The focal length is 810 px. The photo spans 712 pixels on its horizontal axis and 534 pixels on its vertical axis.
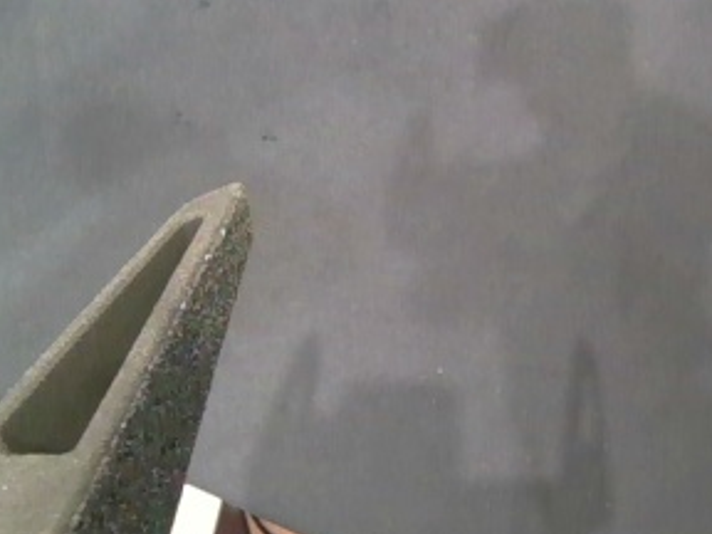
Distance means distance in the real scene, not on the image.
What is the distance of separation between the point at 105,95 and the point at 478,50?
0.14 metres

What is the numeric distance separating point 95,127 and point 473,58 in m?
0.14

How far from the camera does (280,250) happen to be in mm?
304

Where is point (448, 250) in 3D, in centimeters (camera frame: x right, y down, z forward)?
(3.6, -0.6, 30.1)

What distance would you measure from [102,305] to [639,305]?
0.781 ft

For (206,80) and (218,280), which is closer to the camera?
(218,280)

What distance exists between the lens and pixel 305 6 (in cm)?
31.2

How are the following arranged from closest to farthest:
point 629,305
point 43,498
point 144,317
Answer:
point 43,498 < point 144,317 < point 629,305

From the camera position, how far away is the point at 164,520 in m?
0.10

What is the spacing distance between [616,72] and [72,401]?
266mm

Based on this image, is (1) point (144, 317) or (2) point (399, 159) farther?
(2) point (399, 159)

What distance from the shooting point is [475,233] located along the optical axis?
30.2 centimetres

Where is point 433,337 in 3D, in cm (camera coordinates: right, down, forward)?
(3.0, 2.6, 29.9)

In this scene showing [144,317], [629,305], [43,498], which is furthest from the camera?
[629,305]

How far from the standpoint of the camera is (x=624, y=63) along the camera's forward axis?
305 mm

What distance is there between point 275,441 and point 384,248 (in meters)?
0.08

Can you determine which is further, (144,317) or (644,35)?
(644,35)

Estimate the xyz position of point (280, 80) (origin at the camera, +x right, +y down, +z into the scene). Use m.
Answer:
(-0.027, -0.071, 0.310)

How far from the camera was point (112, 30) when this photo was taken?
314 mm

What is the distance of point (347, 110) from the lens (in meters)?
0.31

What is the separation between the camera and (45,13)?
1.036ft

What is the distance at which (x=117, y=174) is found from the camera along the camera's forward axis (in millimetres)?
309

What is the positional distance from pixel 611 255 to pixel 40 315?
210 mm
